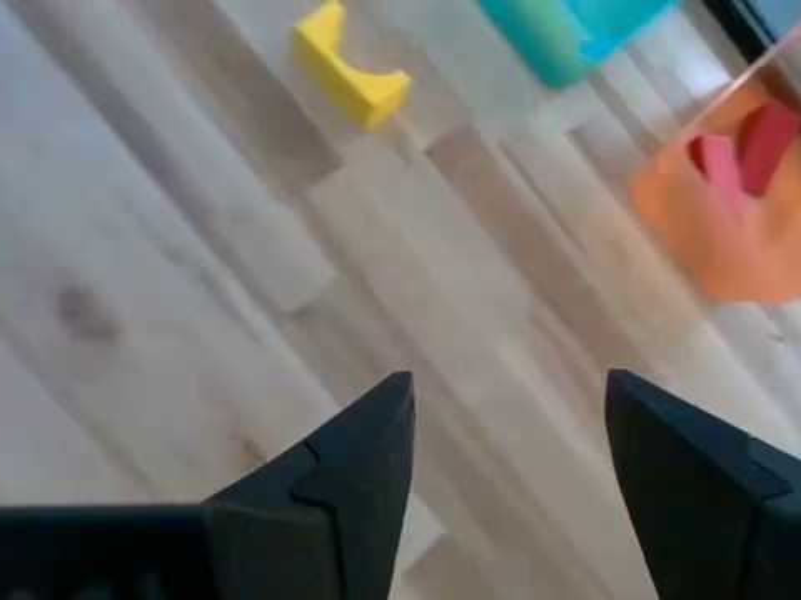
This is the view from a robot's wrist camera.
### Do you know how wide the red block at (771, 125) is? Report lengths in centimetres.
4 cm

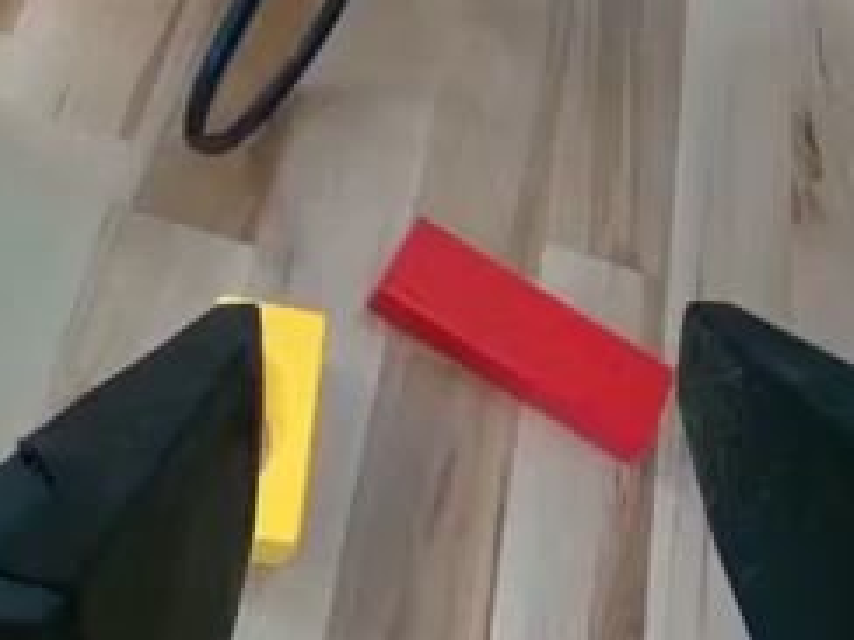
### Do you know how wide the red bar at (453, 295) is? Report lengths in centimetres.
3 cm

